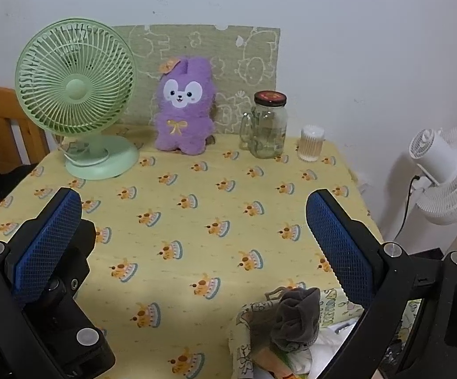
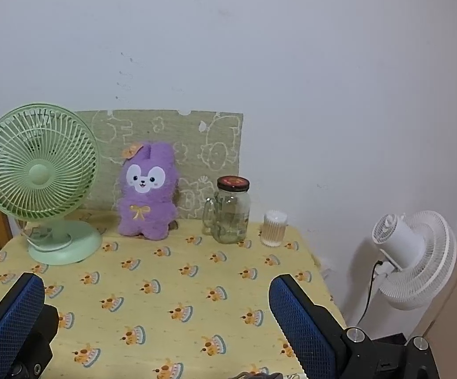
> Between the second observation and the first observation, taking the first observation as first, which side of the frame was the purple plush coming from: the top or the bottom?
the top
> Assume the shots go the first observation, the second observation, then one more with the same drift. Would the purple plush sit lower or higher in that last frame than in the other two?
lower
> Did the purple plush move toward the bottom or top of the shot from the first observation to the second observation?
bottom
